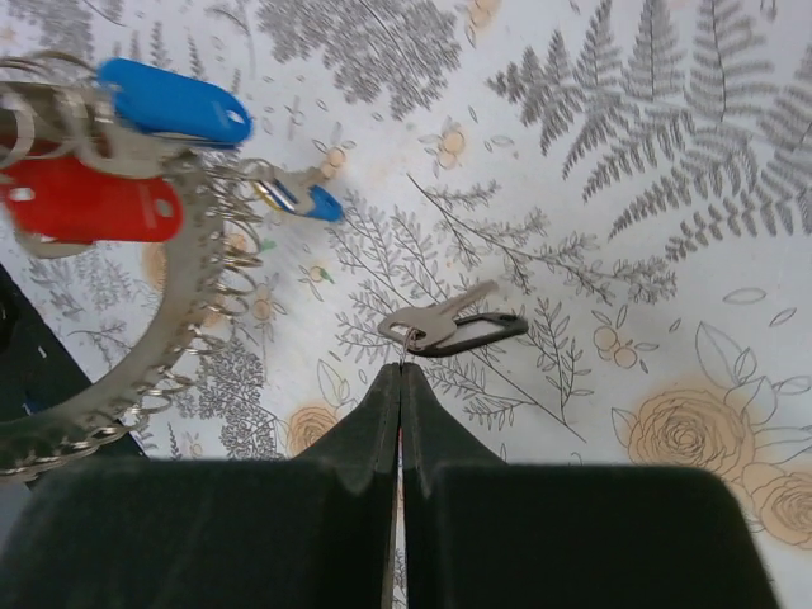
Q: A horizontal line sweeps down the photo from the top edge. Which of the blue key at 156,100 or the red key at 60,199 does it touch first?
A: the blue key
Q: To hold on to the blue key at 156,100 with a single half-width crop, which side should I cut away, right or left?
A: right
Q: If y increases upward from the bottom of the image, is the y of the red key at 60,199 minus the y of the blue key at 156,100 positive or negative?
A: negative
